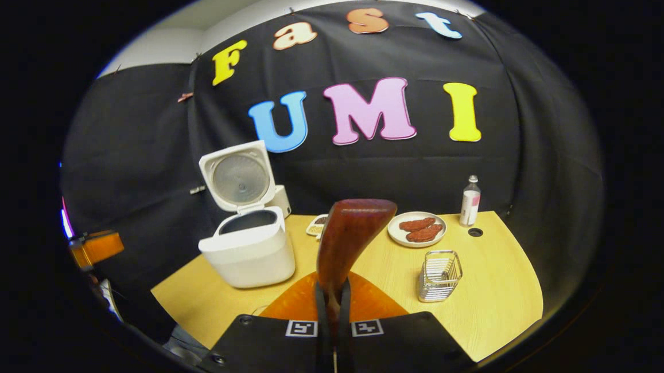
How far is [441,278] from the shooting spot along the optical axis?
1.002 feet

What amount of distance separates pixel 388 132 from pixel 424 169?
0.232 metres

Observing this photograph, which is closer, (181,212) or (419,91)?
(419,91)

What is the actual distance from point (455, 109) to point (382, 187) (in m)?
0.520

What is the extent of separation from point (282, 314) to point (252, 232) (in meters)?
0.362

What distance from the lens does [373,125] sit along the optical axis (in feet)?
2.312

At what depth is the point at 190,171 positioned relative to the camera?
873 millimetres

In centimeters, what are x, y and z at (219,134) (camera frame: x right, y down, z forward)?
(-60.8, -32.1, 83.0)

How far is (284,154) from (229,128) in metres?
0.377

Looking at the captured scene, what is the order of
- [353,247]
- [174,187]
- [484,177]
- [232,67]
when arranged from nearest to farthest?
1. [353,247]
2. [484,177]
3. [232,67]
4. [174,187]

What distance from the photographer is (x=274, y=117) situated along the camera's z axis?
2.581ft

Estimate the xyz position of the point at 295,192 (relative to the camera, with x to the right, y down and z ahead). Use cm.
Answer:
(-18.2, 3.5, 90.1)

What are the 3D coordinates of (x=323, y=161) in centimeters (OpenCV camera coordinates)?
(-3.8, -12.4, 81.2)

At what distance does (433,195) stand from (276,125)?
80.3 cm

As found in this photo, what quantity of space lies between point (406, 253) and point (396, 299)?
0.583ft

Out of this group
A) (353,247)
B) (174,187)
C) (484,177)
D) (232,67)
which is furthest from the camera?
(174,187)

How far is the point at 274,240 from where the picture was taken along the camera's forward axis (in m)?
0.383

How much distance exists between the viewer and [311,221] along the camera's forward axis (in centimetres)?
75.5

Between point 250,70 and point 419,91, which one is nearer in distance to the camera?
point 419,91

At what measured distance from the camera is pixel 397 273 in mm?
392

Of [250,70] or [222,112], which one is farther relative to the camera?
[222,112]

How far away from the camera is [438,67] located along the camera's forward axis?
0.531 m

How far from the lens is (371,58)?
59.4 centimetres
